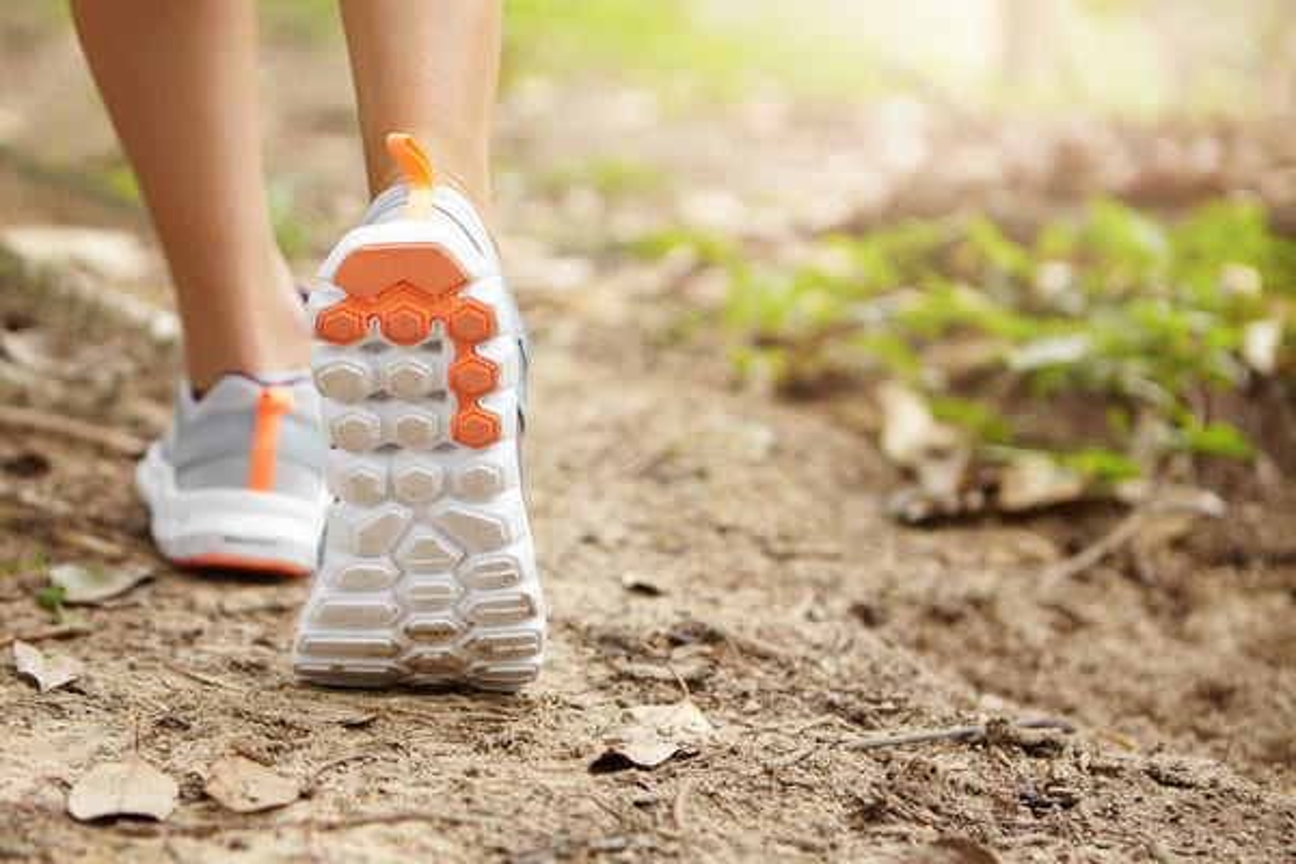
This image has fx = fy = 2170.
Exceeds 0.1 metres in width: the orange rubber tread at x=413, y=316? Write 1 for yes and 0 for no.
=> 0
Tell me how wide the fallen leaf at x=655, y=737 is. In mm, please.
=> Approx. 25 millimetres.
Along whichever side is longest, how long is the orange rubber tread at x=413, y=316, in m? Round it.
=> Approx. 0.09 metres.
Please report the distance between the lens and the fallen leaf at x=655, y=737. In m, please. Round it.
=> Approx. 0.90 metres.
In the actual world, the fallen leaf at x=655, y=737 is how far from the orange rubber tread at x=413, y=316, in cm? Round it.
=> Approx. 20 centimetres.
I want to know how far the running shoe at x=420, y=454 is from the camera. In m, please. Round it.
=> Approx. 0.87 metres.
